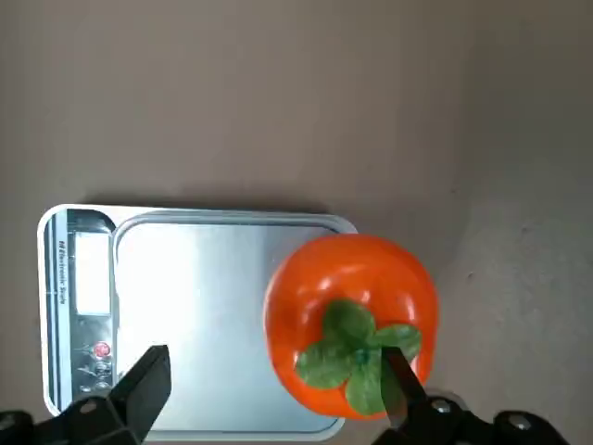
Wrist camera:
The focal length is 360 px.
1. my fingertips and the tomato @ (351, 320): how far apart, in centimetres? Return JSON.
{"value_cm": 3.5}
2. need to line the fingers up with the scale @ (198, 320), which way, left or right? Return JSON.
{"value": "left"}
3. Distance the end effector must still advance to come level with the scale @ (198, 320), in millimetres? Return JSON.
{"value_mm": 65}
